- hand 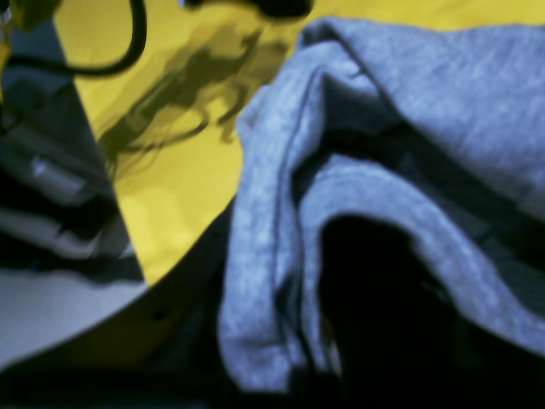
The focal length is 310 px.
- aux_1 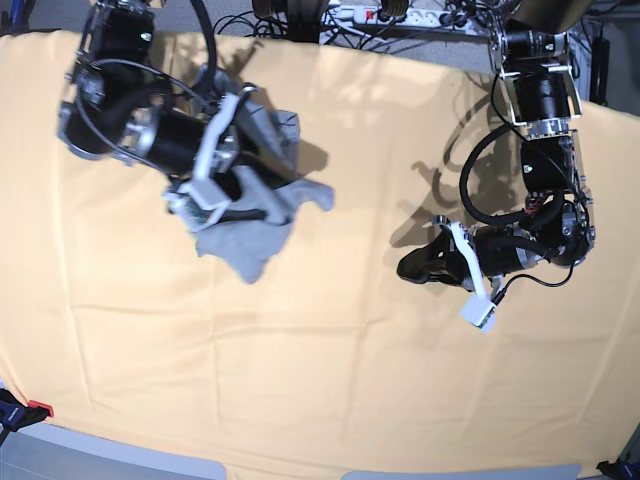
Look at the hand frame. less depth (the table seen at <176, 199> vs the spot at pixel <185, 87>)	table seen at <176, 199>
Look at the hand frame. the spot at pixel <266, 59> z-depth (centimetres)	34.6
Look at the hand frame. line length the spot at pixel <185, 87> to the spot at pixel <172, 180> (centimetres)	11.9
